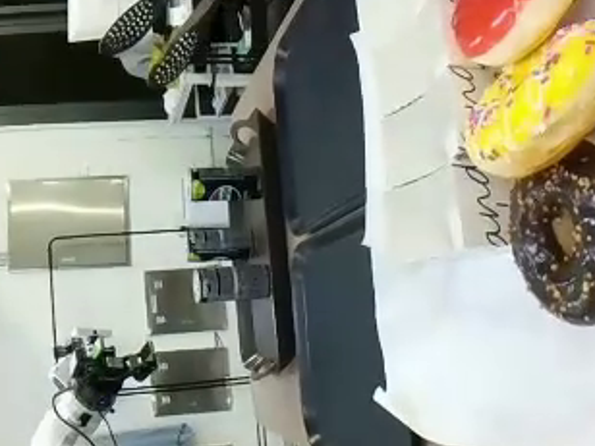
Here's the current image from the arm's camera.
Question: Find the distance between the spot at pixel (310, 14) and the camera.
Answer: 74.4 cm

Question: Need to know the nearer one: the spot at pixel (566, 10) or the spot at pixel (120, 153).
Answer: the spot at pixel (566, 10)

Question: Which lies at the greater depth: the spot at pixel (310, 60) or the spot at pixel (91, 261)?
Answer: the spot at pixel (91, 261)

